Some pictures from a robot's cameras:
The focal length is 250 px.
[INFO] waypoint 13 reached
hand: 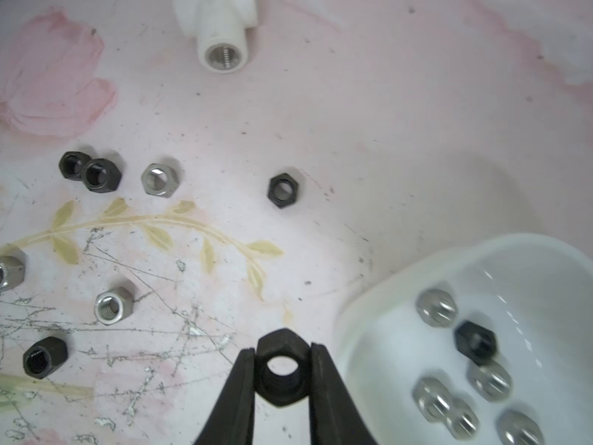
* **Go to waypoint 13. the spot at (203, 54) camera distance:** 0.19 metres
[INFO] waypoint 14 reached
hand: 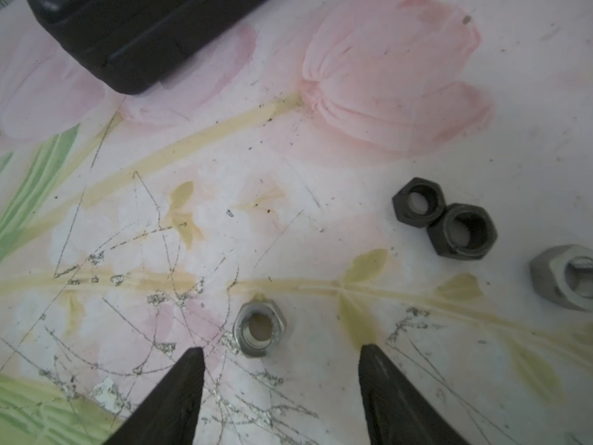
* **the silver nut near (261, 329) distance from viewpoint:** 0.13 metres
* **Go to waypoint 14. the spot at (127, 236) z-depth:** 0.15 metres
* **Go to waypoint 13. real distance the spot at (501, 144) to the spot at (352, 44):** 0.15 metres
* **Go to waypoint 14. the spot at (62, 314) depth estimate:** 0.14 metres
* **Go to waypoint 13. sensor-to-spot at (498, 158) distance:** 0.22 metres
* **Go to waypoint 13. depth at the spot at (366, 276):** 0.21 metres
